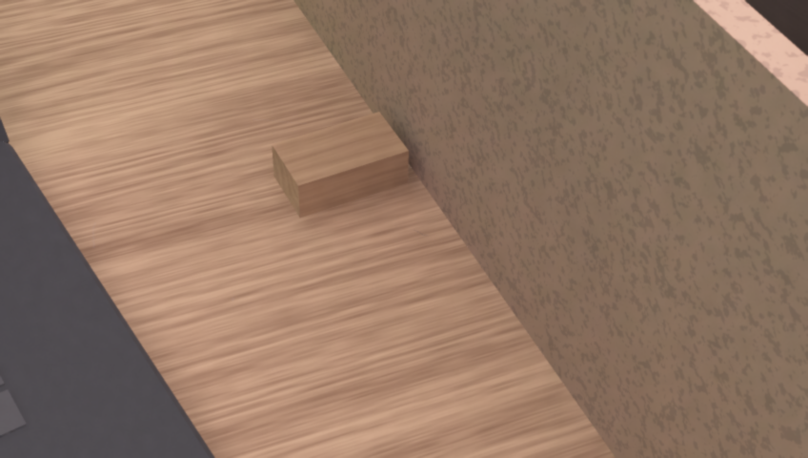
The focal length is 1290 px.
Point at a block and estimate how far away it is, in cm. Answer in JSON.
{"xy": [340, 164], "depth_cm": 48.6}
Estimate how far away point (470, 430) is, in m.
0.420
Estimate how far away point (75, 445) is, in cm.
39.9
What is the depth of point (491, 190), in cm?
44.3
